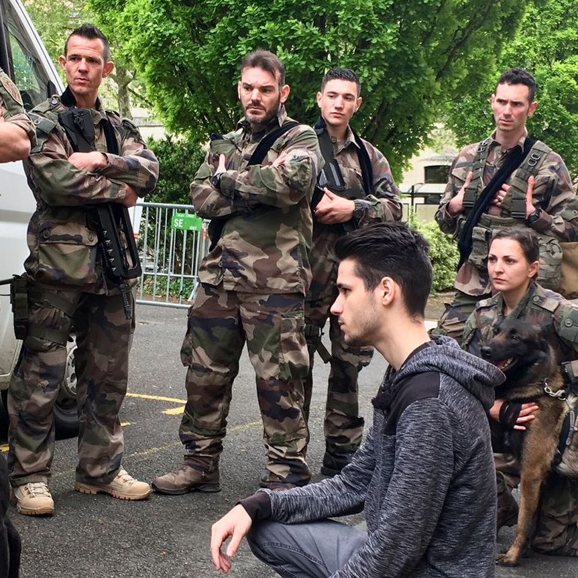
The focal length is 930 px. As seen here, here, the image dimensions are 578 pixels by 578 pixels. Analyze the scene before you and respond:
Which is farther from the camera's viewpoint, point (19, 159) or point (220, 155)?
point (220, 155)

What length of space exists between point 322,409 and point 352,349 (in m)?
2.15

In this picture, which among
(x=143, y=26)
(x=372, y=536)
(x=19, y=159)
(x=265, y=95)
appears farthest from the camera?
(x=143, y=26)

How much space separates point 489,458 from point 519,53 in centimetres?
2516

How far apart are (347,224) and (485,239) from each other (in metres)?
0.80

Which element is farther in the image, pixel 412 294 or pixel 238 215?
pixel 238 215

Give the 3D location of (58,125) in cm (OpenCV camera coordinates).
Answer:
(-113, -79, 456)

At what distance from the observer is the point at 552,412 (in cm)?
433

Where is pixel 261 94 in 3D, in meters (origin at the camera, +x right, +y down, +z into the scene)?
(-0.14, -1.01, 4.91)

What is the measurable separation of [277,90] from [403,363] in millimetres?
2669

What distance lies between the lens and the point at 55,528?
14.1ft

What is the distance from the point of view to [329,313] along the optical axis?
5464mm

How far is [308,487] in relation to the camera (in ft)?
9.63

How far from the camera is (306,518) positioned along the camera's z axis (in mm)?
2821

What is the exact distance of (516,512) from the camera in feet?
14.9

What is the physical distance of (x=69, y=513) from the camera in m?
4.50

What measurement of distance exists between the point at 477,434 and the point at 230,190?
2608mm

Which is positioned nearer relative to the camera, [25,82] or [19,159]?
[19,159]

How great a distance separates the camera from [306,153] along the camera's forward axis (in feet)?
15.8

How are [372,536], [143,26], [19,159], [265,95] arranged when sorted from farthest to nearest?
[143,26]
[265,95]
[19,159]
[372,536]

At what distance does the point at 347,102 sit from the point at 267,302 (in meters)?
1.42

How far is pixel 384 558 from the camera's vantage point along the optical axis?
240cm

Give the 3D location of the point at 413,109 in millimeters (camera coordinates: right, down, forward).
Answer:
(1767, -2546, 13395)
